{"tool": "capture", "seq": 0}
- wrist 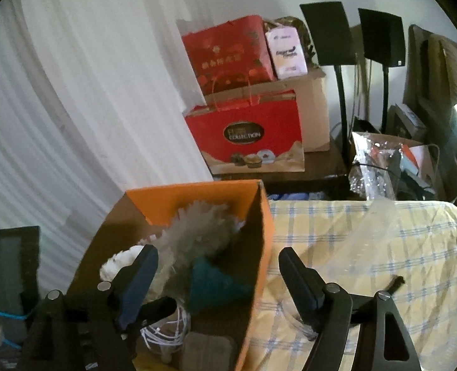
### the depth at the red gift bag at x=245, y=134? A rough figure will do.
53 cm.

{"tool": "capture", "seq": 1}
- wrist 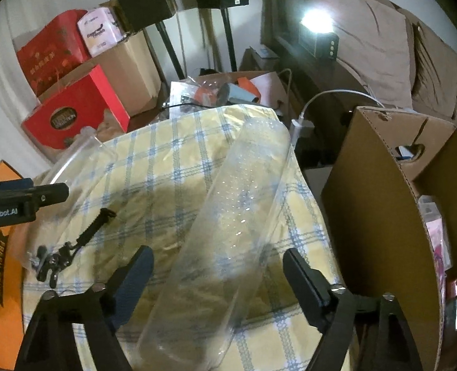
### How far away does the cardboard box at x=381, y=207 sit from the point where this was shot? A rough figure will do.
11 cm.

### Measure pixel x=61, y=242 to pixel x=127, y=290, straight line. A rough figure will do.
17 cm.

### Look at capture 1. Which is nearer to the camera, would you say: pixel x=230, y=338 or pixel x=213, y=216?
Pixel x=230, y=338.

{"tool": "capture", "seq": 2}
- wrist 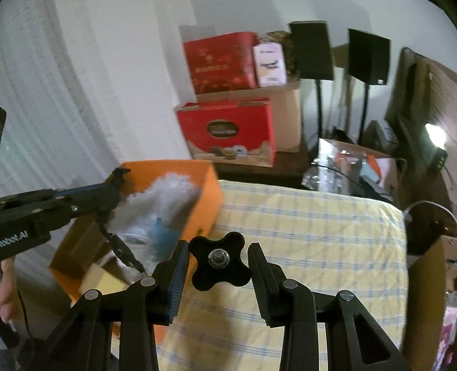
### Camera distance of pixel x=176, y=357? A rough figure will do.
18 cm.

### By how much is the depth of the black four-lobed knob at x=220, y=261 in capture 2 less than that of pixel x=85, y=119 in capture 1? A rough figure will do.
33 cm.

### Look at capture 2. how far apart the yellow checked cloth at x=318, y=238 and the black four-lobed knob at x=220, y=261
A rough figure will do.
24 cm.

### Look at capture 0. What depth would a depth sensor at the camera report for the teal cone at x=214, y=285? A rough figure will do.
21 cm.

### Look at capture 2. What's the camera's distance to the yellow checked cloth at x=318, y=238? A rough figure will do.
29 cm.

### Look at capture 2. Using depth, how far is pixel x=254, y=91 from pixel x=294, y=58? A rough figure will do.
21 cm.

